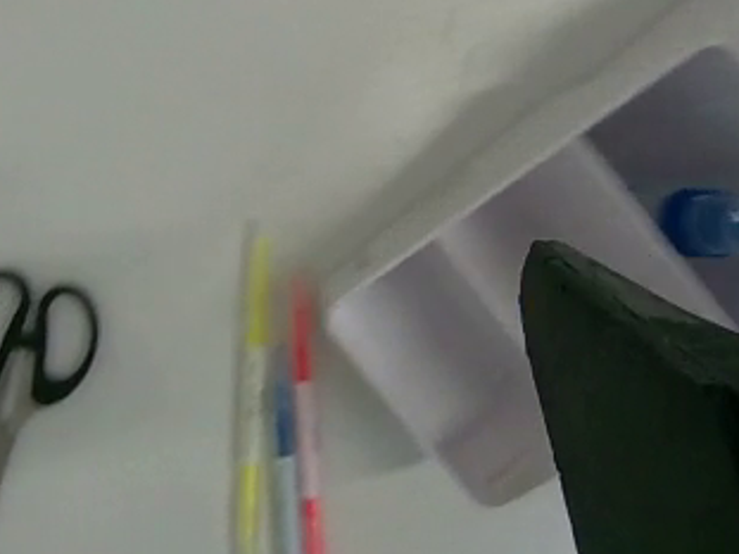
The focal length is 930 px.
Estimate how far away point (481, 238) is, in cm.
36.4
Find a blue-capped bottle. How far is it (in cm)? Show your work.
Pixel: (704, 219)
Opposite edges: (722, 189), (722, 257)
Apparent span = 257 − 189 = 68 px
Actual span ≈ 2.1 cm
Distance from the camera = focal length × actual span ÷ apparent span = 930 × 2.1 ÷ 68 = 28.7 cm
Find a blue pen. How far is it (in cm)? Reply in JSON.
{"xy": [286, 481], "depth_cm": 38.8}
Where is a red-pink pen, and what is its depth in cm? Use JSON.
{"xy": [302, 298], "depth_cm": 39.4}
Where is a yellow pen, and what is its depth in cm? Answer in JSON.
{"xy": [260, 255], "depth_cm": 39.3}
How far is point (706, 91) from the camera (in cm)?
27.8
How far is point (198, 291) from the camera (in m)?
0.392
